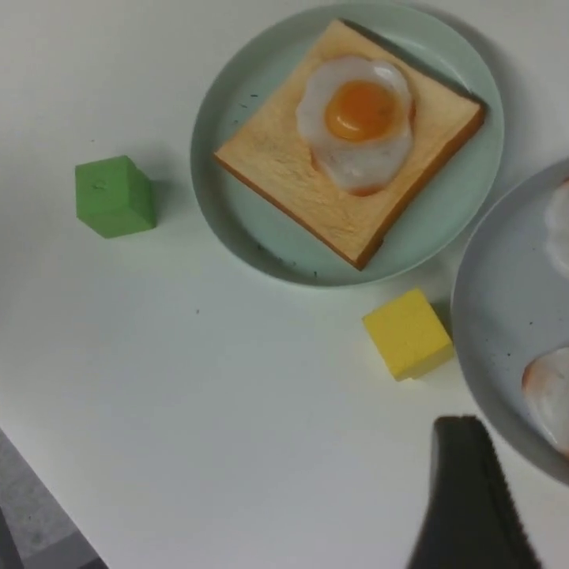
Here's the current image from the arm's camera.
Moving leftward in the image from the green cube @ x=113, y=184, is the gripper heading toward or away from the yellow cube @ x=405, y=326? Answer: away from
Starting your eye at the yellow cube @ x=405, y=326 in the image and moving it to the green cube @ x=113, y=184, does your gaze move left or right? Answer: left
